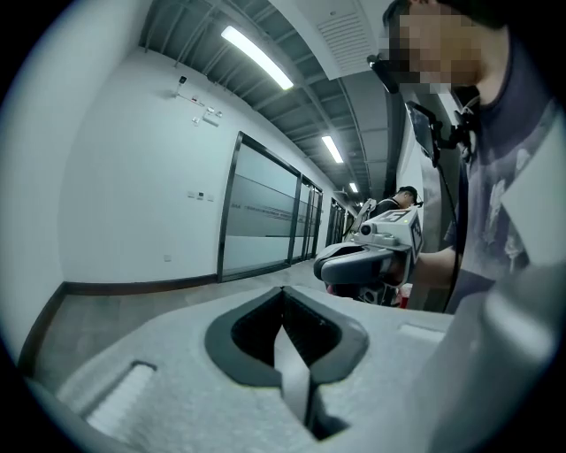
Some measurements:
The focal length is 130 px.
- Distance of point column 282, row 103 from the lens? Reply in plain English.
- The distance between the lens and point column 282, row 103 is 81.4 in.
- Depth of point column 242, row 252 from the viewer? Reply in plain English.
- Point column 242, row 252 lies at roughly 94.6 in from the camera.
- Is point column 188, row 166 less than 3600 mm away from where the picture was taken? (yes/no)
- Yes
